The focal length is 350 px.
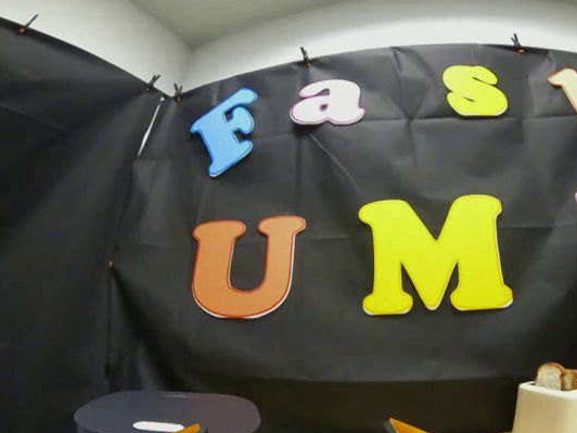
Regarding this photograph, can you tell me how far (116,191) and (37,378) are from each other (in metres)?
0.700

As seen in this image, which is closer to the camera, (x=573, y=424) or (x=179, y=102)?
(x=573, y=424)

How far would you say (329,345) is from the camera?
673 millimetres

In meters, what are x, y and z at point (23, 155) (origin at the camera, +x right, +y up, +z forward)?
(-0.749, 0.247, 0.760)

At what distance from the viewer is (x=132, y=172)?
113.1 cm

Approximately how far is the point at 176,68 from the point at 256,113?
1418mm

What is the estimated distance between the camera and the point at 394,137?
84.9 centimetres

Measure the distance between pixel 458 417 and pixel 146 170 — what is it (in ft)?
4.023

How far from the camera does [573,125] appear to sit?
66.2 cm

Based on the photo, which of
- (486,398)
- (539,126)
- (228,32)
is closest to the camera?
(486,398)

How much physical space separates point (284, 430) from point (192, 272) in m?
0.523

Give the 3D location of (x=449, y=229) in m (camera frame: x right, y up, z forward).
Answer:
(0.348, -0.020, 0.689)

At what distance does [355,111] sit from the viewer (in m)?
0.942

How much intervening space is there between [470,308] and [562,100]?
74.5cm

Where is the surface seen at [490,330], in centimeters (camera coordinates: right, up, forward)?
(41.5, -24.5, 57.5)

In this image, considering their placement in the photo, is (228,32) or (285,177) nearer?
(285,177)

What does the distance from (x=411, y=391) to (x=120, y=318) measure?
31.56 inches

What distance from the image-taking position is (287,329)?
28.44 inches

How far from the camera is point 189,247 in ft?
3.106

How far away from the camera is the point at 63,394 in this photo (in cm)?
64.6

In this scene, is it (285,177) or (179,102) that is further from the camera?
(179,102)

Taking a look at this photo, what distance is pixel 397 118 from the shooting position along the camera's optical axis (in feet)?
2.864

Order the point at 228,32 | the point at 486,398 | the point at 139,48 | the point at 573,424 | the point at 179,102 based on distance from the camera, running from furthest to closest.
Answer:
the point at 228,32
the point at 139,48
the point at 179,102
the point at 486,398
the point at 573,424
